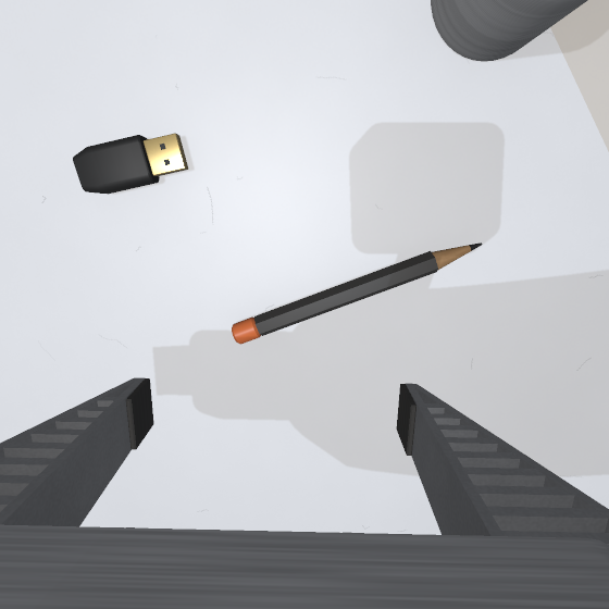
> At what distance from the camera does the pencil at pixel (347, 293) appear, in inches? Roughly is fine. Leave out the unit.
6
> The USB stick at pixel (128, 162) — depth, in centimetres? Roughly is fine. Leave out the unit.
14
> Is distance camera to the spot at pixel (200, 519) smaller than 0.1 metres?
no
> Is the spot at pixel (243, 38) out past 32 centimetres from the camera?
no
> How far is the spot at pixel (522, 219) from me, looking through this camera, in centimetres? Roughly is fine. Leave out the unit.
15
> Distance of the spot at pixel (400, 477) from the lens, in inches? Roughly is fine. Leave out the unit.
7
